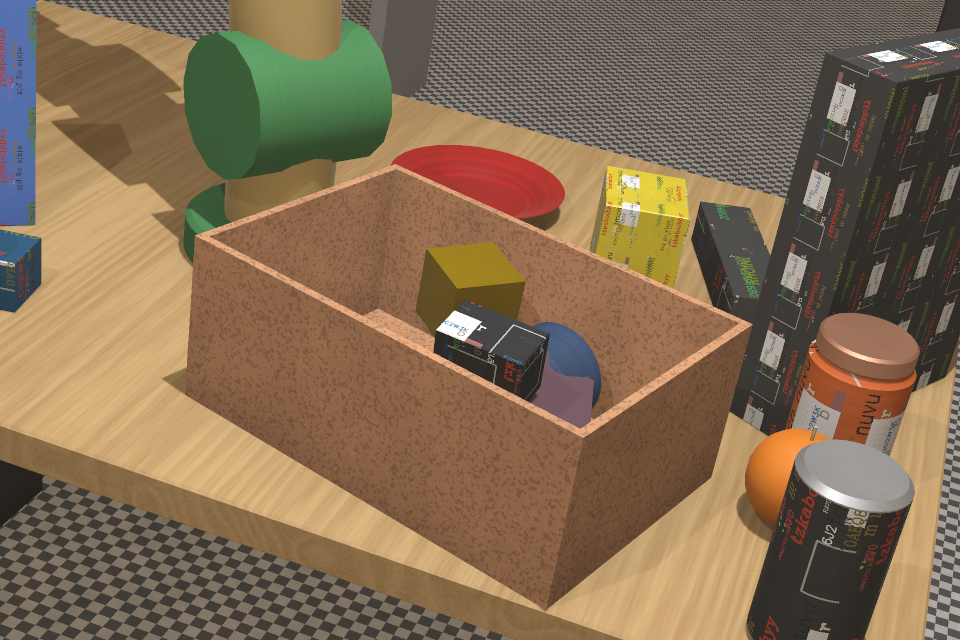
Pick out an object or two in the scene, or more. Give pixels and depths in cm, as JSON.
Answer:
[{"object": "jar", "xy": [856, 381], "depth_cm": 95.5}, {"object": "block", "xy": [468, 282], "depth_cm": 95.5}]

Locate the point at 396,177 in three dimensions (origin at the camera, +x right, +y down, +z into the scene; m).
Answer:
(-0.061, -0.104, 1.085)

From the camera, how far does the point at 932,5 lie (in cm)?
501.9

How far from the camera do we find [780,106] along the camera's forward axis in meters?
3.849

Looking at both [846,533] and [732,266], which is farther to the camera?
[732,266]

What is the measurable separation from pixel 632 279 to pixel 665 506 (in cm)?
15.2

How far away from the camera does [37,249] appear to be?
1077 millimetres

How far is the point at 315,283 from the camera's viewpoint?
105.8 centimetres

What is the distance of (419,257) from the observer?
1.096 meters

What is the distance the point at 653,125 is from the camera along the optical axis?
11.753 ft

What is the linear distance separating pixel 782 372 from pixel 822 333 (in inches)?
2.98

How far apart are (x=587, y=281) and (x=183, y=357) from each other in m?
0.288

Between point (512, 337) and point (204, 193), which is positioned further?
point (204, 193)

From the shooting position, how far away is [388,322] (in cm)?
112.1

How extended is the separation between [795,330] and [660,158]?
241.1cm

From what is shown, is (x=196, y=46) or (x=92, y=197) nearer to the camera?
(x=196, y=46)

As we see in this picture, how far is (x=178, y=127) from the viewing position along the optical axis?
139.7cm

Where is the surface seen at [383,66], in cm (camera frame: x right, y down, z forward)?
(-7.4, -19.3, 112.8)
